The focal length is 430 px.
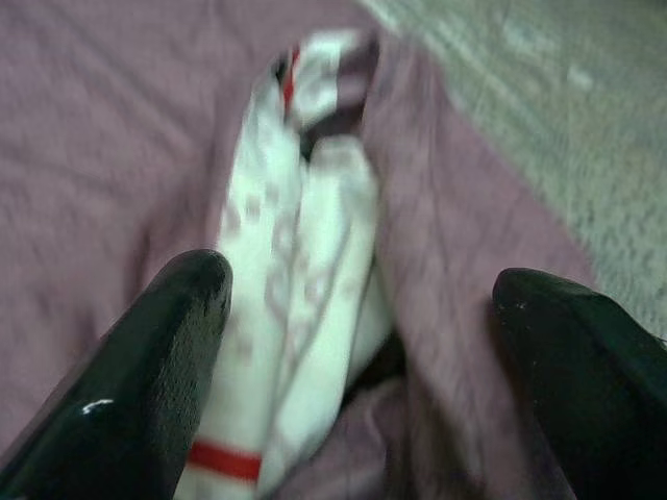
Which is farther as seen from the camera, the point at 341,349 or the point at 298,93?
the point at 298,93

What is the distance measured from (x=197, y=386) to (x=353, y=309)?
53mm

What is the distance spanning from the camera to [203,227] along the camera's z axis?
0.436 feet

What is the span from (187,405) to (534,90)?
18.64 inches

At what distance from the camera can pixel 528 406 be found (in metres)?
0.086

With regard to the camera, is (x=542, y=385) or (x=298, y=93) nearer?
(x=542, y=385)

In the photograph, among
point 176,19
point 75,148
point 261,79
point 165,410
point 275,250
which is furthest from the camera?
point 176,19

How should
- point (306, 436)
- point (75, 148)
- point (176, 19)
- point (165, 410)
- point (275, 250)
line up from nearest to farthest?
point (165, 410) → point (306, 436) → point (275, 250) → point (75, 148) → point (176, 19)

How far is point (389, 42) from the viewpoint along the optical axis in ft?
0.568

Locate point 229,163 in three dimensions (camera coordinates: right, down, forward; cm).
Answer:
(-3.4, -2.8, 13.6)

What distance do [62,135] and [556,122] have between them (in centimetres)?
40.3

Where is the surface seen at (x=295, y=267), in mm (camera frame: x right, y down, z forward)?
(-12, 5, 130)

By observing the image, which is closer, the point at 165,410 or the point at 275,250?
the point at 165,410

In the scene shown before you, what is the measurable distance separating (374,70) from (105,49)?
0.191 metres

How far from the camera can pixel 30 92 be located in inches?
8.91

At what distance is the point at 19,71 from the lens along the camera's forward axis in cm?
23.4

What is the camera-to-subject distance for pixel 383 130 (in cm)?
15.8

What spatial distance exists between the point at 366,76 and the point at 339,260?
0.297 feet

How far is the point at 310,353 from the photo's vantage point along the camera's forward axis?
0.381 ft

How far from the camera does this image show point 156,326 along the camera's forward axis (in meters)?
0.066

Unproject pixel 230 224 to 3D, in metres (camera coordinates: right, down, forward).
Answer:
(-0.031, -0.008, 0.124)

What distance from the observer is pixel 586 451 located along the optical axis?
6.8 cm

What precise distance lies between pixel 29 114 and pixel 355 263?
7.81 inches
